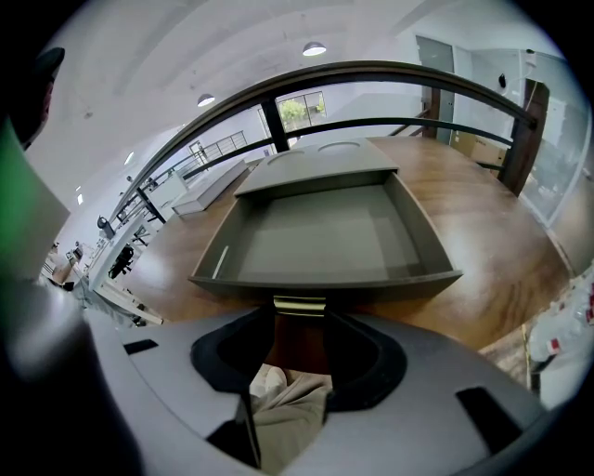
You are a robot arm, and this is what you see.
small brass handle in view: YES
distant one of the point at (277, 201), the point at (272, 115): the point at (272, 115)
